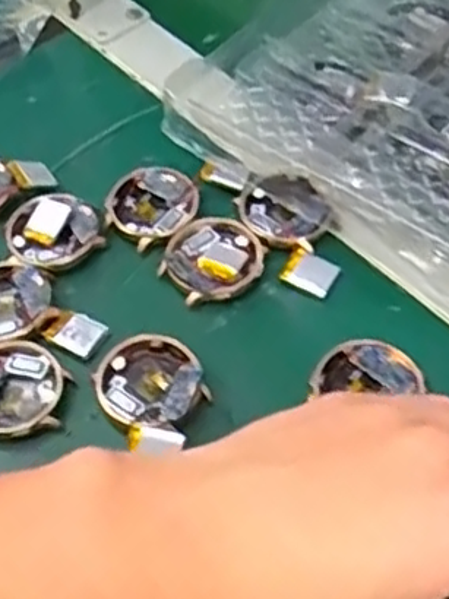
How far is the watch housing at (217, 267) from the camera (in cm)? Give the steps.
Edges: (156, 269), (264, 269)
Actual size ~ 5.0 cm
Apparent size = 264 - 156 = 108 px
Focal length ~ 850 px
Depth = focal length * actual size / apparent size = 850 * 5.0 / 108 = 39.4 cm
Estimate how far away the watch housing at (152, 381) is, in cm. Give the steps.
Edges: (93, 387), (208, 387)
Actual size ~ 4.9 cm
Apparent size = 208 - 93 = 115 px
Depth = focal length * actual size / apparent size = 850 * 4.9 / 115 = 36.2 cm
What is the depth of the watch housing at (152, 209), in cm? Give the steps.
Edges: (117, 230), (186, 175)
Actual size ~ 4.4 cm
Apparent size = sqrt((186 - 117)**2 + (230 - 175)**2) = 88 px
Depth = focal length * actual size / apparent size = 850 * 4.4 / 88 = 42.5 cm
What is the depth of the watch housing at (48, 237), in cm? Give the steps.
Edges: (5, 240), (105, 240)
Actual size ~ 4.9 cm
Apparent size = 105 - 5 = 100 px
Depth = focal length * actual size / apparent size = 850 * 4.9 / 100 = 41.6 cm
